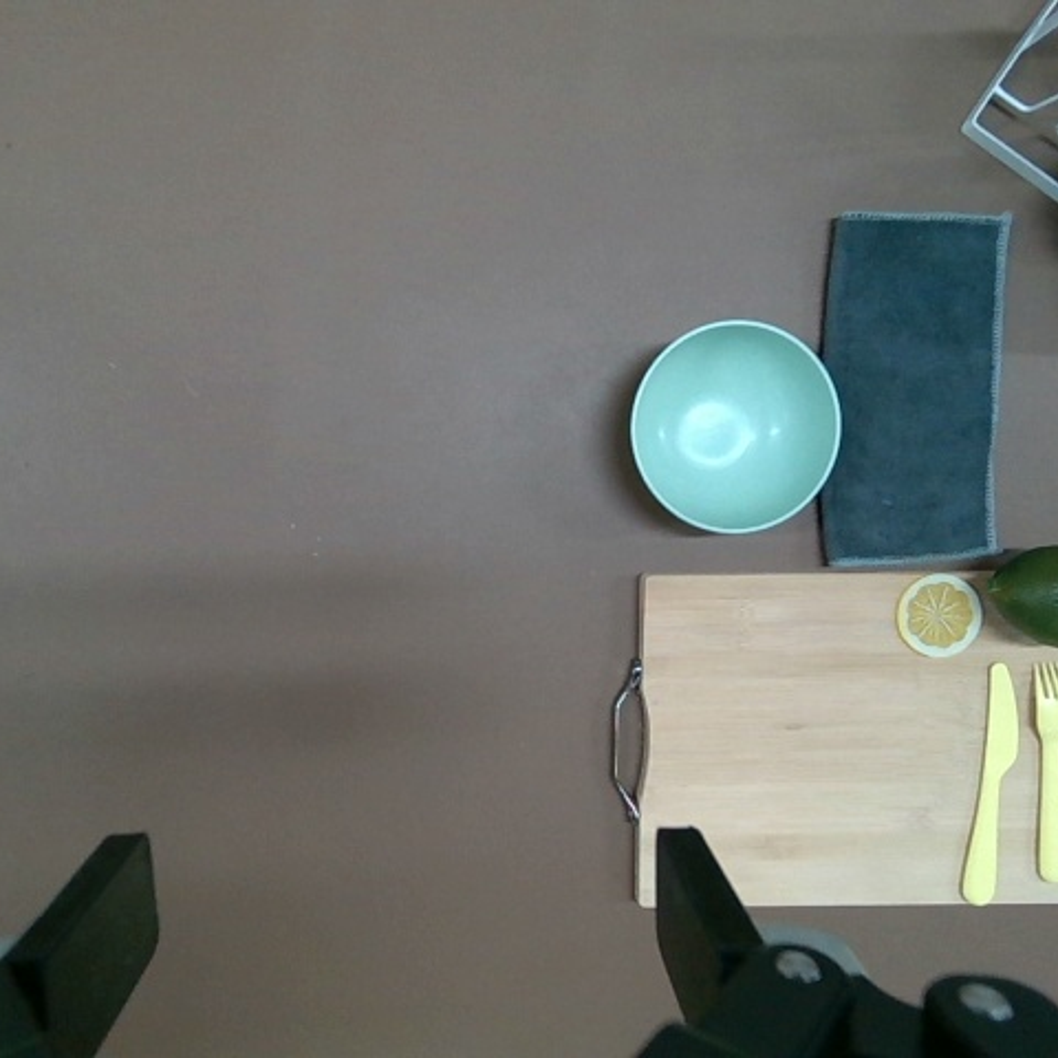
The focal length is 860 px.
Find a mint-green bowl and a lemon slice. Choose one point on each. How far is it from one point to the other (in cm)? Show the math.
Mint-green bowl: pixel (735, 424), depth ≈ 57.5 cm
Lemon slice: pixel (940, 611), depth ≈ 58.3 cm
Gap in the image plane ≈ 19.3 cm
Depth gap = 58.3 - 57.5 = 0.8 cm
Total distance = sqrt(gap in the image plane^2 + depth gap^2) = sqrt(19.3^2 + 0.8^2) = 19.3 cm
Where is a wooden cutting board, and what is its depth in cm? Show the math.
Location: (818, 748)
Edge pixels: (872, 571), (872, 904)
Span in pixels = 904 - 571 = 333 px
Real span ≈ 23.8 cm
Depth = focal length * real span / span in pixels = 860 * 23.8 / 333 = 61.5 cm
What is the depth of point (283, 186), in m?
0.571
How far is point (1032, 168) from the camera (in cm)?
57.0
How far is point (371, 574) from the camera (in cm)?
59.1
